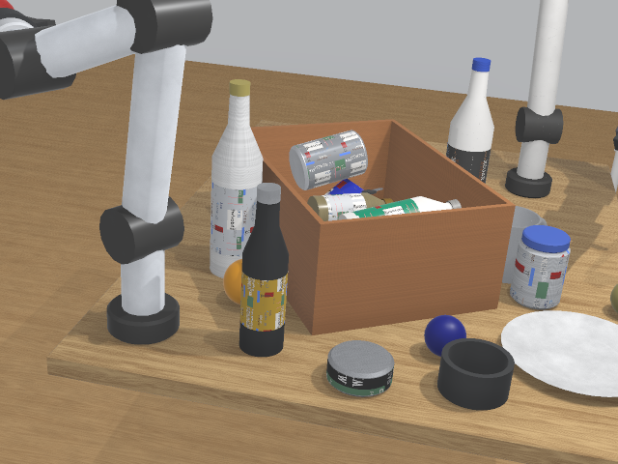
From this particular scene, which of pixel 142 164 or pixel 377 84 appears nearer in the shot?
pixel 142 164

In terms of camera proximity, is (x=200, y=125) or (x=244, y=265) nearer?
(x=244, y=265)

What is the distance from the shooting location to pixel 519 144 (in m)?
4.923

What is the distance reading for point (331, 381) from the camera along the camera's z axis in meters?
1.115

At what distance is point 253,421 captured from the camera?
8.223 feet

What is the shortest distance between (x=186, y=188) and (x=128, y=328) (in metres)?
2.909

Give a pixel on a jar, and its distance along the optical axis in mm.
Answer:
(540,267), 1305 mm

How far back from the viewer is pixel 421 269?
1250 millimetres

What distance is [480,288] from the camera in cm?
130.5

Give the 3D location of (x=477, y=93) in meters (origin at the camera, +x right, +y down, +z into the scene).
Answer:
(0.287, -0.236, 1.504)

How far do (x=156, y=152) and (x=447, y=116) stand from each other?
4.409m

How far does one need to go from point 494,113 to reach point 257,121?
4.940 ft

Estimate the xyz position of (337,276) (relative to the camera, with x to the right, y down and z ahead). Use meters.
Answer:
(0.039, 0.061, 1.204)

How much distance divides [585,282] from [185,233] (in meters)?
0.666

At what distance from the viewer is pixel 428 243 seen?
4.052 ft

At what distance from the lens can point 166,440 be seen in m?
2.408

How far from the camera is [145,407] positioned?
2.535 meters

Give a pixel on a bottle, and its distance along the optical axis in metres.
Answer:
[264, 278], 1.123 metres

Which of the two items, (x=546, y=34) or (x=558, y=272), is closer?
(x=558, y=272)
